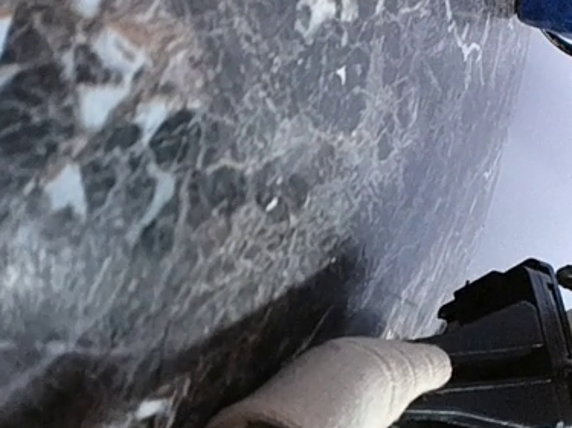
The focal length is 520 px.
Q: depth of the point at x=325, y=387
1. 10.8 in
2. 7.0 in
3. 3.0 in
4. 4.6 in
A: 4
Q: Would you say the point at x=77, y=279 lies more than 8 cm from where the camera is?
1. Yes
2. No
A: 2
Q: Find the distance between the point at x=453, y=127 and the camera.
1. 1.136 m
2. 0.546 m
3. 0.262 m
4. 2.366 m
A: 3
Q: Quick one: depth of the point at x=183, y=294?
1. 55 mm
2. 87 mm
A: 2
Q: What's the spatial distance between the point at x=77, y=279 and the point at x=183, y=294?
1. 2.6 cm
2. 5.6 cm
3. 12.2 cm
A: 1
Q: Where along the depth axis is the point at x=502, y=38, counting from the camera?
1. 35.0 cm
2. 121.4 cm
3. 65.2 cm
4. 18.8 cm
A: 1
